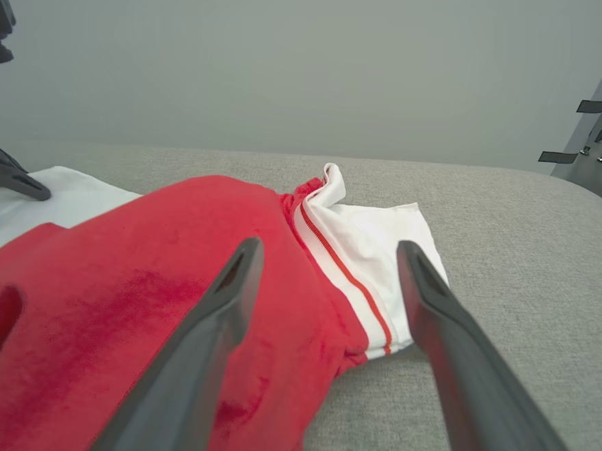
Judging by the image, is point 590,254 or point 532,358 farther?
point 590,254

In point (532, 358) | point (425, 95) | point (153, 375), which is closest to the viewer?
point (153, 375)

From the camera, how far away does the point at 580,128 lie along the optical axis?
1.734 ft

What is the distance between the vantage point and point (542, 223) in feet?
0.905

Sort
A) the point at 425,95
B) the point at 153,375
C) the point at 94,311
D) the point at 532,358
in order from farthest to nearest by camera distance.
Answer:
1. the point at 425,95
2. the point at 532,358
3. the point at 94,311
4. the point at 153,375

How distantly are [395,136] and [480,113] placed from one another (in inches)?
5.49

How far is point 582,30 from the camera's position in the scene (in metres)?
0.440

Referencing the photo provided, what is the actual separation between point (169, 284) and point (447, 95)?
0.528 m

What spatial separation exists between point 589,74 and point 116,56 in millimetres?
729

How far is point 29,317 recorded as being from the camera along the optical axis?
0.349 ft

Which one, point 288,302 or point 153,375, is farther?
point 288,302

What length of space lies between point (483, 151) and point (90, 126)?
695 mm

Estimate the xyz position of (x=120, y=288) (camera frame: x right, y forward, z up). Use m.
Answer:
(-0.064, 0.122, -0.022)

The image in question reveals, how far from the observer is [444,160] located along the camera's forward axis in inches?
23.02

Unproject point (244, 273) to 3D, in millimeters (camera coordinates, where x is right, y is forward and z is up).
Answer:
(-15, 93, -13)

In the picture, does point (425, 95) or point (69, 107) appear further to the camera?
point (69, 107)

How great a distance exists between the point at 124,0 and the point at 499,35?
0.539 metres

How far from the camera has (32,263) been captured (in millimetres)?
118

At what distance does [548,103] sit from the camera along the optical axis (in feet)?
1.669

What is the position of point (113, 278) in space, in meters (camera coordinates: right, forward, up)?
(-0.067, 0.122, -0.019)

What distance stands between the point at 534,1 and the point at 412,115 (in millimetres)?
217

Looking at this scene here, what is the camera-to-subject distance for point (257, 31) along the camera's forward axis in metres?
0.481

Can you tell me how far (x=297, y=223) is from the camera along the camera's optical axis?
207mm
